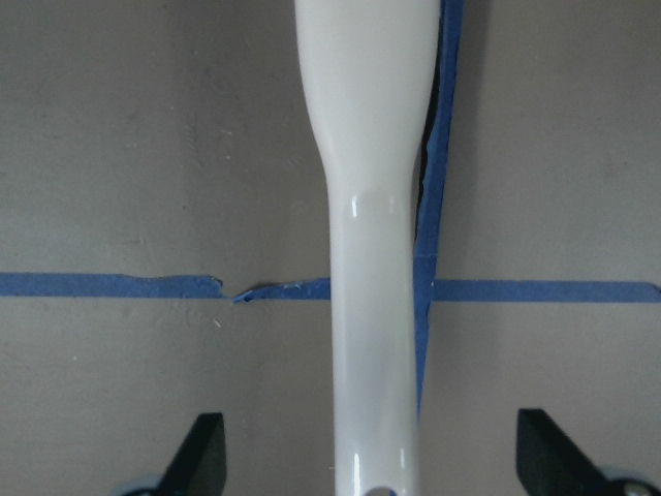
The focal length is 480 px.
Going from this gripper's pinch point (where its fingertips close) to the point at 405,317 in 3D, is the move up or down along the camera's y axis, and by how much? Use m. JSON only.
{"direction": "up", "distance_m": 0.040}

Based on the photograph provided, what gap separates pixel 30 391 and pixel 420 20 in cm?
20.9

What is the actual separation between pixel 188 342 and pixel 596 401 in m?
0.189

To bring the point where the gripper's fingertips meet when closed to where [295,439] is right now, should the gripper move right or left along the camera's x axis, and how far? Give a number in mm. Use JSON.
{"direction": "left", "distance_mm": 29}

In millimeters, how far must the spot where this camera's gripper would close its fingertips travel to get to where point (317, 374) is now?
54

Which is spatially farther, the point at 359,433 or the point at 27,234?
the point at 27,234

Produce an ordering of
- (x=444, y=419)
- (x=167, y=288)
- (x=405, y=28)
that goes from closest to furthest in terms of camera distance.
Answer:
(x=405, y=28), (x=167, y=288), (x=444, y=419)

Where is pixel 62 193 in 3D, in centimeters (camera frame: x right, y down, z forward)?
(-10.4, -1.9, 18.0)

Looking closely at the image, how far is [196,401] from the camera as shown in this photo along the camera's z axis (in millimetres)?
209

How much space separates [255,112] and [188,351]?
10.3cm

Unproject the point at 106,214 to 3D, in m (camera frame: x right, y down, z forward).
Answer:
(-0.088, -0.012, 0.184)

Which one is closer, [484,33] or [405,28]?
[405,28]

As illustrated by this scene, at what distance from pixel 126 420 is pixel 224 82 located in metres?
0.150

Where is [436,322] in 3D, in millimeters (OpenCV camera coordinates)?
(43, 34, 206)

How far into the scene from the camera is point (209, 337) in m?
0.201

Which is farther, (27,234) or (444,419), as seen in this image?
(444,419)

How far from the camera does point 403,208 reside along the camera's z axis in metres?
0.133

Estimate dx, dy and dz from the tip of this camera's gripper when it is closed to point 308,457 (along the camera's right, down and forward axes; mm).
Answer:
(-24, 39, 62)

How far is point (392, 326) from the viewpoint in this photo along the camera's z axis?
0.427 ft

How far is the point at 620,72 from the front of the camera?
0.598 ft

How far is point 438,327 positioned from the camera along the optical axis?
0.679ft

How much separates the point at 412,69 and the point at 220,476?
0.127 meters

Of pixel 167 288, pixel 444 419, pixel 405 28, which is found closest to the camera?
pixel 405 28

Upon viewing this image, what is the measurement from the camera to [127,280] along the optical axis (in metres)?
0.191

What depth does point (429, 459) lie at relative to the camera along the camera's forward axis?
22.6cm

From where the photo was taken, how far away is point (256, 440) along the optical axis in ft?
0.712

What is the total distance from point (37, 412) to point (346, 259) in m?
0.165
